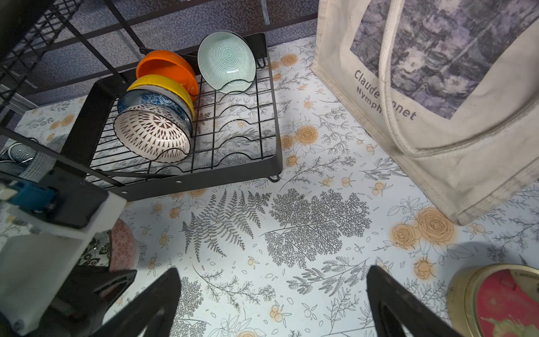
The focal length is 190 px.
jaws-to-pale green gridded bowl located at 225,54 translation - Left 9.8 cm, then up 11.3 cm, then forward 37.5 cm
gripper tip distance to the leaf-patterned bowl located at 150,129 - 36.1 cm
finger-to-floral table cover located at 272,250 gap - 18.8 cm
